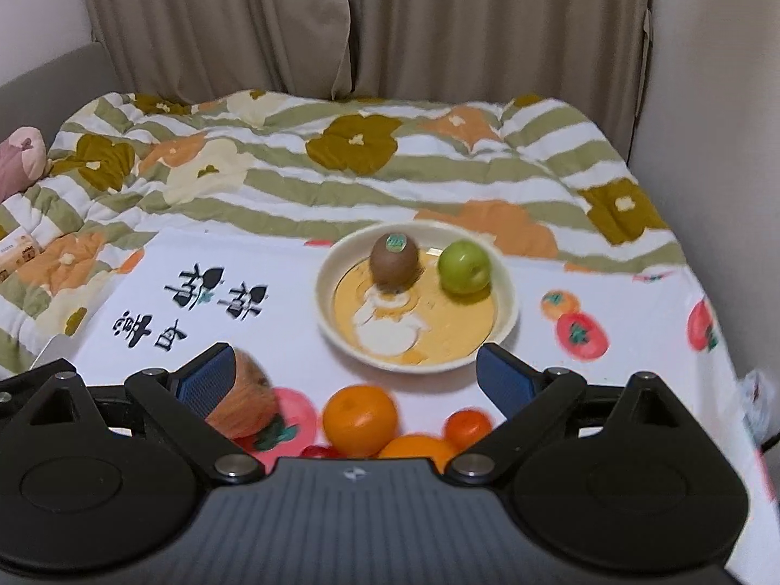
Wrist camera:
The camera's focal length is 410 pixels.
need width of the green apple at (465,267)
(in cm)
5.2 cm.
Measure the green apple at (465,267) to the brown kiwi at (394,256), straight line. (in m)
0.070 m.
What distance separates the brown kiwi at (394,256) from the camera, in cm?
39.5 cm.
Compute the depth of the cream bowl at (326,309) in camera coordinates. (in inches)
14.7 in.
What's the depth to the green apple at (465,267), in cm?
37.0 cm.
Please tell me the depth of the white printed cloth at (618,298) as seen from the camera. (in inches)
14.8 in.
